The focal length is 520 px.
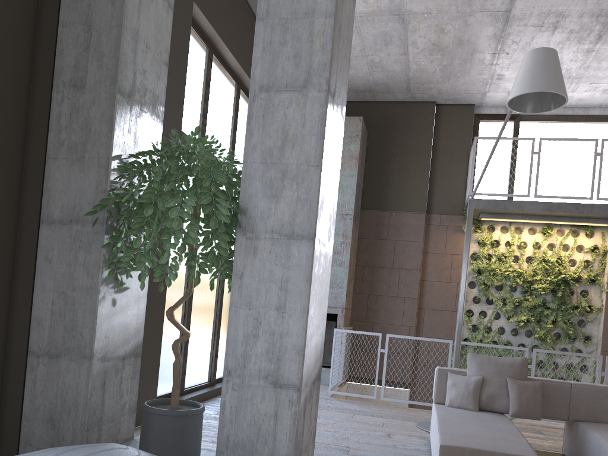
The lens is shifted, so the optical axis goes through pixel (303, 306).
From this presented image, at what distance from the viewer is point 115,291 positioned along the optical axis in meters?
2.91

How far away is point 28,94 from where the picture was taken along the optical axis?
2.87 metres

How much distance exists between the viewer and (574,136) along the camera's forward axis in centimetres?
896

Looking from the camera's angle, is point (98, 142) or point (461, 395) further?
point (461, 395)

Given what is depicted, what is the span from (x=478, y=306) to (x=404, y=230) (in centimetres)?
187

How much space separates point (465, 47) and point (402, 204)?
2749 mm

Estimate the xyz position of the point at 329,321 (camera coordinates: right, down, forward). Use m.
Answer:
(0.43, 0.26, 8.88)

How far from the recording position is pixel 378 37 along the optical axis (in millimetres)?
7269

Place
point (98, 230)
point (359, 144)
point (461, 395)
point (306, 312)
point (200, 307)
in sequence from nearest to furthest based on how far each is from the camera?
point (306, 312), point (98, 230), point (461, 395), point (200, 307), point (359, 144)

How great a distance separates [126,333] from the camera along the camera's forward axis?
306 centimetres

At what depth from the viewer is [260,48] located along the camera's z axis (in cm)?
259

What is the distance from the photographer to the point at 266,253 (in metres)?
2.56

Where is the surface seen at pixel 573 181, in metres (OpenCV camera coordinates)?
(4.62, -2.14, 8.94)

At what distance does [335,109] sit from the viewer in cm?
270

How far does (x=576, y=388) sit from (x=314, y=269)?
357 cm

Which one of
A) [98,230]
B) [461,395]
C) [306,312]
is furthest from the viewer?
[461,395]

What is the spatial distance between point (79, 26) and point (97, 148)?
27.0 inches

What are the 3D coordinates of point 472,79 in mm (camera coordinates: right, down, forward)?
(2678, -3605, 8283)

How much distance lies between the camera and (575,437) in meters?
4.84

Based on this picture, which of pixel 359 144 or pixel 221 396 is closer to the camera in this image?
pixel 221 396

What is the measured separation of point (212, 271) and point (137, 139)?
87 cm

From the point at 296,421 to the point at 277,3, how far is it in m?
2.06
